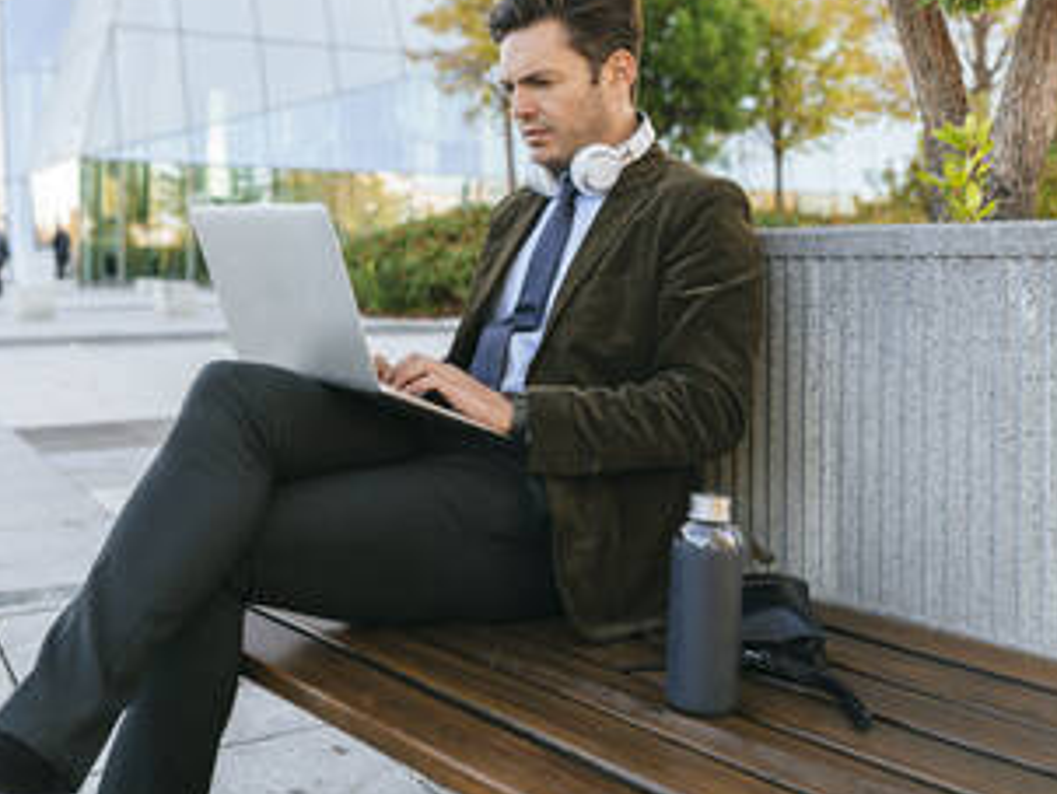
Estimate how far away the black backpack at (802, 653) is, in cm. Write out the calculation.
Edge pixels: (777, 571), (855, 728)
Real span ≈ 27.9 cm
Apparent span = √((855 - 777)² + (728 - 571)²) = 175 px
Focal length ≈ 1150 px
Distance = focal length × real span / apparent span = 1150 × 27.9 / 175 = 183.3 cm
